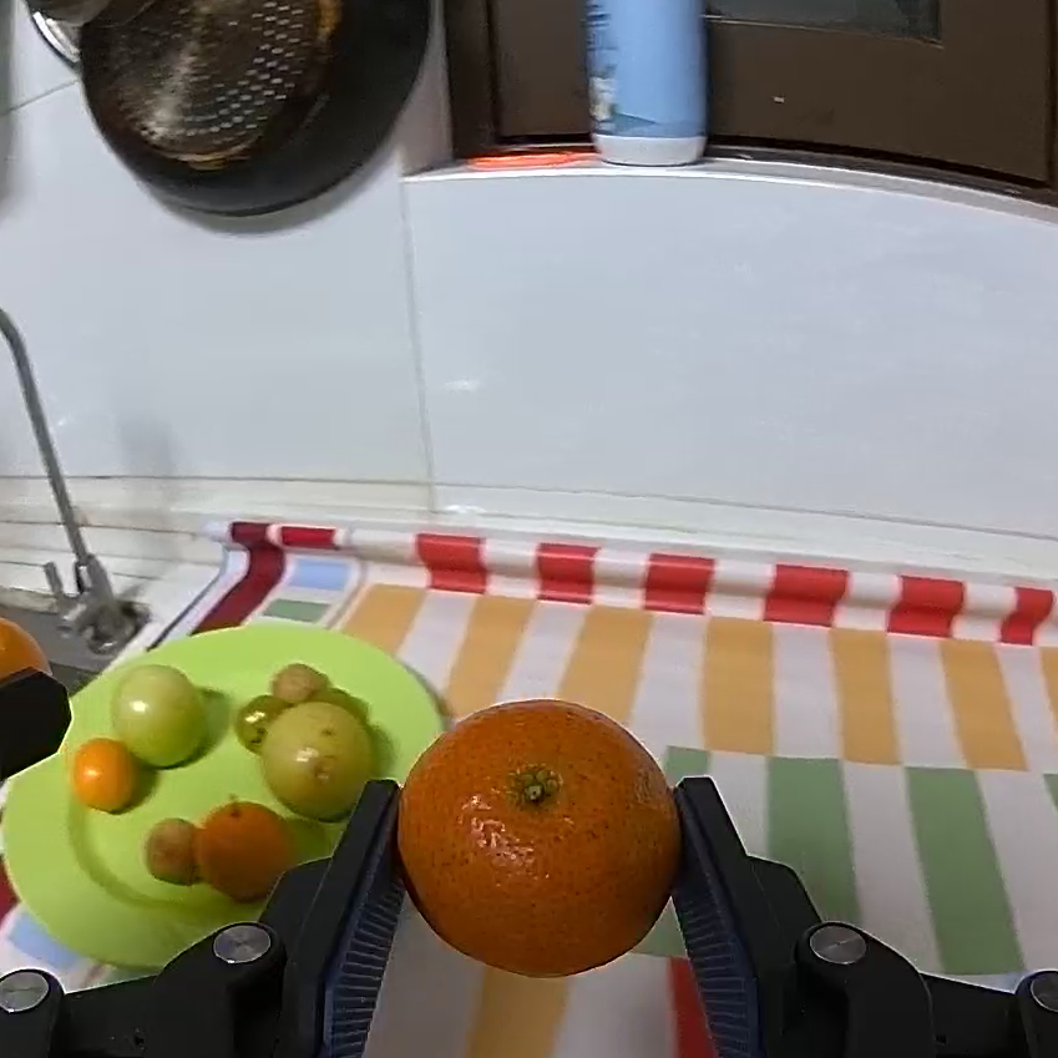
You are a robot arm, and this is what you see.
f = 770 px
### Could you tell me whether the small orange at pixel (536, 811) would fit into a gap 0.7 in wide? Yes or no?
no

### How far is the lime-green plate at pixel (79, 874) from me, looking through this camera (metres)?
0.273

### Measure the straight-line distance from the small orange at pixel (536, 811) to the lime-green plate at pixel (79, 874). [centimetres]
28.1

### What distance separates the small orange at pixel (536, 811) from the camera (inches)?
3.8

